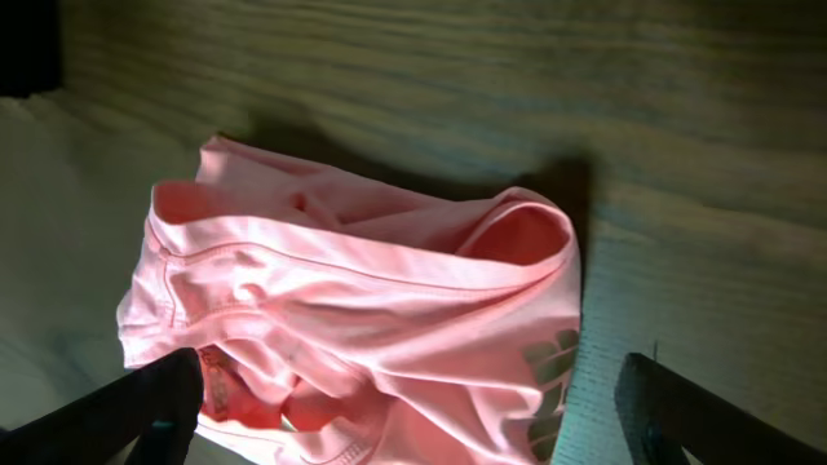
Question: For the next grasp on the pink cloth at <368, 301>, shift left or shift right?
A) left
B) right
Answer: A

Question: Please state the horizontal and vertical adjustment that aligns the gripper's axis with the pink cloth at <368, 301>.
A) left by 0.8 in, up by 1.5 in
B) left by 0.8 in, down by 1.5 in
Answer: B

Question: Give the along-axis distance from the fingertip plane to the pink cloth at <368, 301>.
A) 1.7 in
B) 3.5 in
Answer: B

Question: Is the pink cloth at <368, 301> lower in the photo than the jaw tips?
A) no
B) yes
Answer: A

